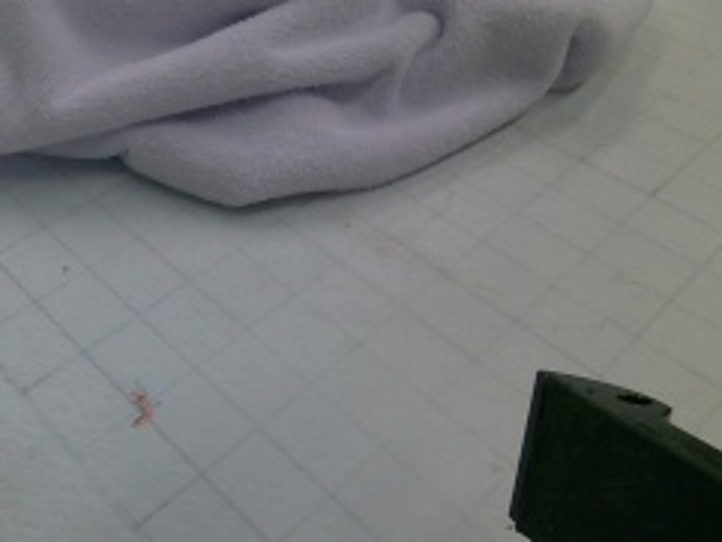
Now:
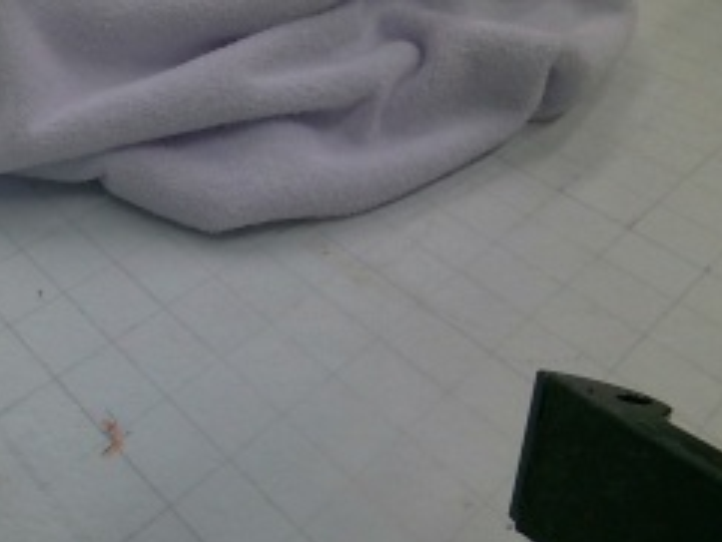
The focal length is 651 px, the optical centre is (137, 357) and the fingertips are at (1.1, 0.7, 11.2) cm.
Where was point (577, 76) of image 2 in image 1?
[597, 44]
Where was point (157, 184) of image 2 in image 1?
[178, 159]
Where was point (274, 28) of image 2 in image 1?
[293, 1]
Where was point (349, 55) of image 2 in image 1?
[368, 27]
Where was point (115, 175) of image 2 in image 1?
[136, 151]
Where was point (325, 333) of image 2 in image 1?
[349, 304]
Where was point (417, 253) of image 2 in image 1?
[440, 223]
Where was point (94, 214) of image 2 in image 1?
[116, 190]
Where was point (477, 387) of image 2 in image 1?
[503, 355]
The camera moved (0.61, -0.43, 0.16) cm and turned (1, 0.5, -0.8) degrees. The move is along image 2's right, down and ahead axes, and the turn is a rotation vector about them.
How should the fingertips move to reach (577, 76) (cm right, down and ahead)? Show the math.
In image 1: (597, 44)
Lens distortion: small, but there's too little parallax to triangulate reliably
Depth by eye ≈ 23.5 cm
Right of the camera ≈ 16.1 cm
Down from the camera ≈ -10.3 cm
From the fingertips = (right, down, depth) − fingertips = (16.1, -10.3, 23.5) − (1.1, 0.7, 11.2) = (15.0, -11.0, 12.3) cm
Would closing now pinch that exact spot? no
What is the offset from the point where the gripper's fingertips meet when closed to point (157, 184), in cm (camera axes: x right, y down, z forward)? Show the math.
In image 1: (178, 159)
Lens distortion: small
Corrected for the turn = (178, 159) rotated by (-1, -0.5, 0.8) degrees = (175, 172)
Parallax in x = 175 − 157 = 18 px
Pixels from centre = 175 − 137 = 38 px
Depth = (focal length × move right − pixels from centre × move ahead) / parallax = (651 × 0.61 − 38 × 0.16) / 18 = (397.11 − 6.08) / 18 = 391.03 / 18 = 21.7 cm
Right of the camera = (x − centre x) × depth / focal length = (157 − 137) × 21.7 / 651 = 0.7 cm
Down from the camera = (y − centre y) × depth / focal length = (184 − 357) × 21.7 / 651 = -5.8 cm
From the fingertips = (right, down, depth) − fingertips = (0.7, -5.8, 21.7) − (1.1, 0.7, 11.2) = (-0.4, -6.5, 10.5) cm
Would closing now pinch that exact spot? no
